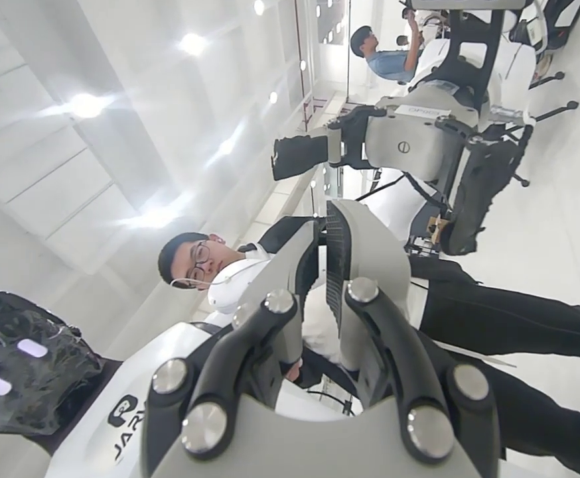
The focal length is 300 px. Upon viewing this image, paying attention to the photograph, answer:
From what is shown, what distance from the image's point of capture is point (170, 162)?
4150 millimetres

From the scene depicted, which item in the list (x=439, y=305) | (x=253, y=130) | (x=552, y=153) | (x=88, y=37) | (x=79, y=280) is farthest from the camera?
(x=253, y=130)

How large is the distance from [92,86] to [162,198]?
1.473m

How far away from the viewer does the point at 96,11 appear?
3093 millimetres

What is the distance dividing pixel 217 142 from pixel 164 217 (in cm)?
140.9

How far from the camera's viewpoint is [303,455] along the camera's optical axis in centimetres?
5.8

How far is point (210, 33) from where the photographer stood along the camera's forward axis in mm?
4048

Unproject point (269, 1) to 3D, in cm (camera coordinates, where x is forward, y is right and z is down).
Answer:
(463.0, -30.9, -390.0)

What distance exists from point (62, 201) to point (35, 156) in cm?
49.8

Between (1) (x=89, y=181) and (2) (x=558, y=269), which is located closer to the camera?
(2) (x=558, y=269)

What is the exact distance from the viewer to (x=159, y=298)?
439.0 cm

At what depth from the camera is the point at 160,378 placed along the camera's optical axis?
0.246ft

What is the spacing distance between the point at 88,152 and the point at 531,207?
4.389m

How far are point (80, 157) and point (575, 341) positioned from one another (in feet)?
14.036

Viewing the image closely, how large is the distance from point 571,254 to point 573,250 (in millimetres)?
28

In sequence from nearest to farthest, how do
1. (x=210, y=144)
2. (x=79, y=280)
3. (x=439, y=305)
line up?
(x=439, y=305), (x=79, y=280), (x=210, y=144)

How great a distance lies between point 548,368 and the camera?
151.1 cm

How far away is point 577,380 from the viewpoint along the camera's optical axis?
4.223ft

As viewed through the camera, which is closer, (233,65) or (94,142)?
(94,142)

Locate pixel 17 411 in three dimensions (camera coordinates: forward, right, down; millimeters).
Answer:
(461, -363, 230)

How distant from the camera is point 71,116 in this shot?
130.70 inches

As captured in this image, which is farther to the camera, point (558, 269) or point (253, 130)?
point (253, 130)

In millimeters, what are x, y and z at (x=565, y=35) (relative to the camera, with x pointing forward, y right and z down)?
(1840, 1990, -1473)
